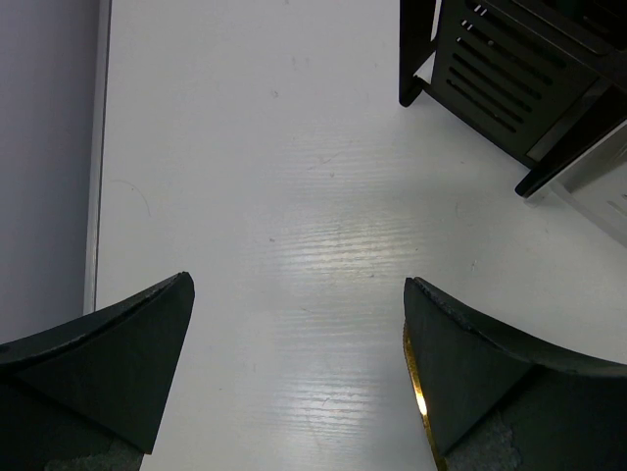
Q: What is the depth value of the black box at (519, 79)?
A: About 18 cm.
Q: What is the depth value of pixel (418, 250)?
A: About 26 cm.
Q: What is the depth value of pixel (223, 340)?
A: About 28 cm.
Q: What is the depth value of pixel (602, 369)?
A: About 6 cm.
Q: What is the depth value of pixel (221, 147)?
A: About 31 cm.
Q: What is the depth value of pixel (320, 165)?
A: About 29 cm.
